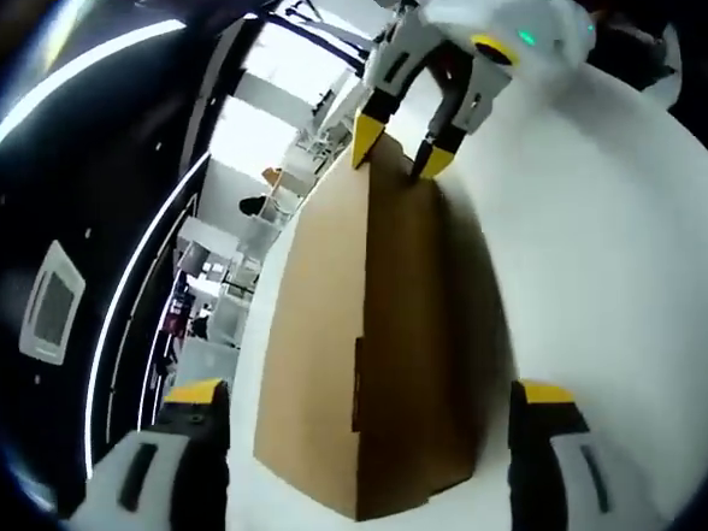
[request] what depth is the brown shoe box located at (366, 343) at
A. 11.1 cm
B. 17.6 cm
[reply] A
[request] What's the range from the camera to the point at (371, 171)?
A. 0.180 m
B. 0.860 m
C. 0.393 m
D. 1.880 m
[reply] A
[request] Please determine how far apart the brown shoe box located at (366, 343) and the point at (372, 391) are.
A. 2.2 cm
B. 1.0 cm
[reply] A
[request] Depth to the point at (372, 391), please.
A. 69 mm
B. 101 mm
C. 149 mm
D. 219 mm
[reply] B
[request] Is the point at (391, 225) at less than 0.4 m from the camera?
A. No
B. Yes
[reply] B
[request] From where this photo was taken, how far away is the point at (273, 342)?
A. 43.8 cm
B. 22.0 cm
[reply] B
